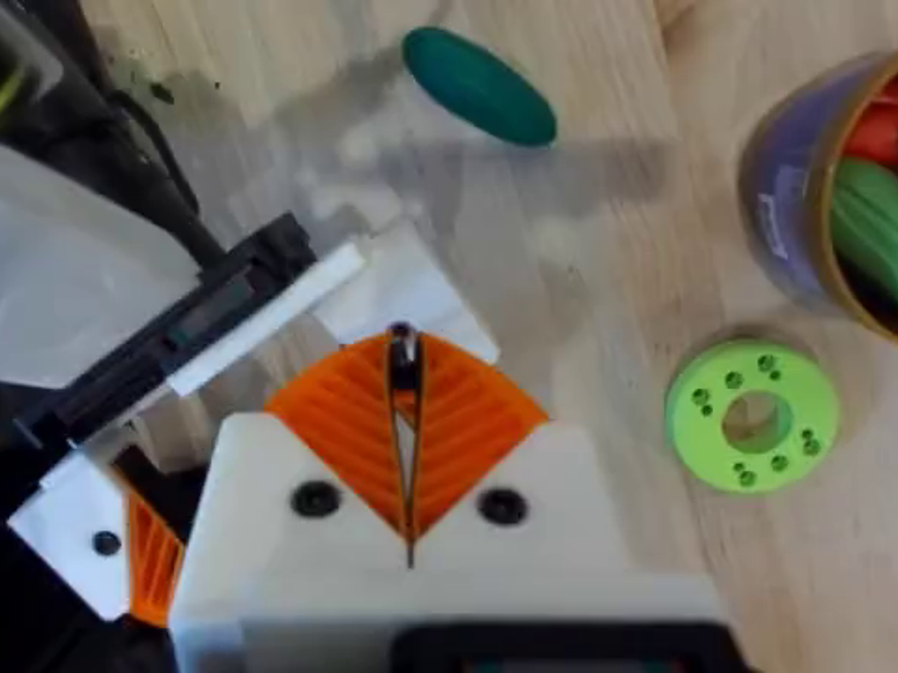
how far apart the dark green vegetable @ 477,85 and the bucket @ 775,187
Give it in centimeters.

14.7 cm

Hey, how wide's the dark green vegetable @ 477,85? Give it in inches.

1.3 in

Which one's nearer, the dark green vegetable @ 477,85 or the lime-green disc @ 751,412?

the dark green vegetable

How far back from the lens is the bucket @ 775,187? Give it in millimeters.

318 mm

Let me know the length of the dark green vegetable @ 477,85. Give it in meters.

0.092 m

